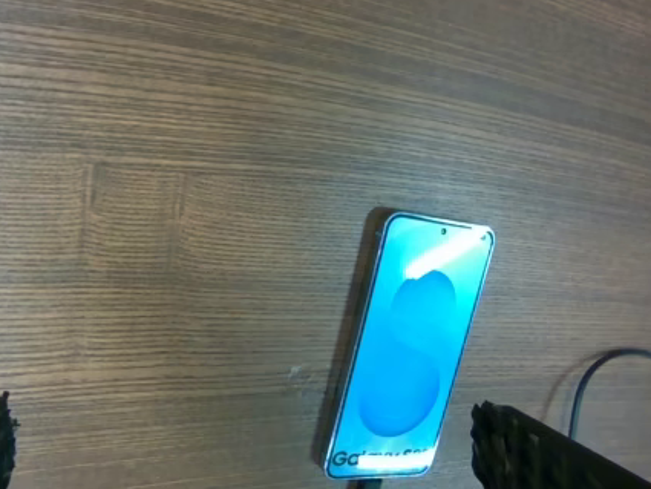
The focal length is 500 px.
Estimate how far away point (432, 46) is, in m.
0.235
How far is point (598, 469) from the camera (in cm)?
6.7
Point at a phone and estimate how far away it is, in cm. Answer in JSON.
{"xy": [428, 270], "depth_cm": 25.3}
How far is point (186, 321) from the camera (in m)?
0.223
